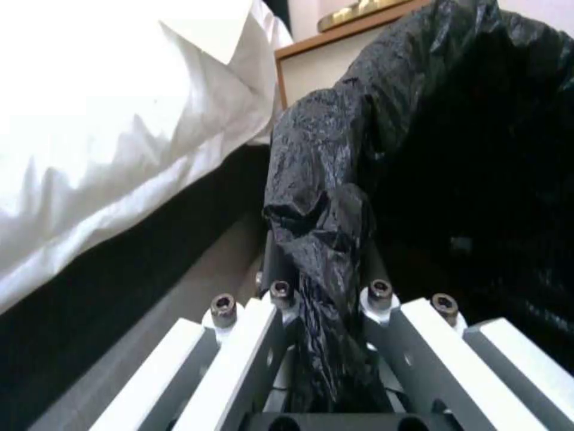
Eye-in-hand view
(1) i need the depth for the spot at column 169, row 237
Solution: About 49.5 cm.
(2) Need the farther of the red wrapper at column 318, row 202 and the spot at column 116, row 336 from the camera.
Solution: Not in view.
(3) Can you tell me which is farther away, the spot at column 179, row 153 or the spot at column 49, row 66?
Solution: The spot at column 179, row 153.
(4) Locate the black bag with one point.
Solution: column 325, row 240
